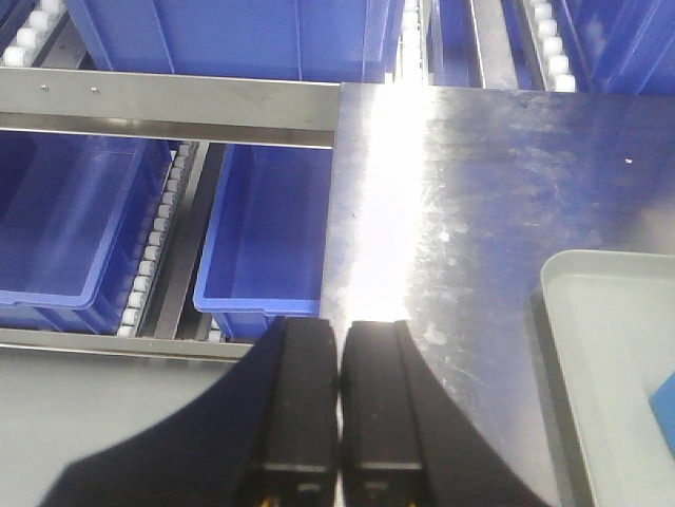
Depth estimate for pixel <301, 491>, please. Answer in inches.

3.0 in.

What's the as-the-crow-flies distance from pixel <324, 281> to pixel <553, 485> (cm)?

17.6 cm.

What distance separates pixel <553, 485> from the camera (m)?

0.275 m.

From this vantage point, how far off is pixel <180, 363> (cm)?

105.8 cm.

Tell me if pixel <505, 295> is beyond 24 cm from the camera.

Yep.

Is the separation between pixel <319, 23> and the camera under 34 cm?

Nope.

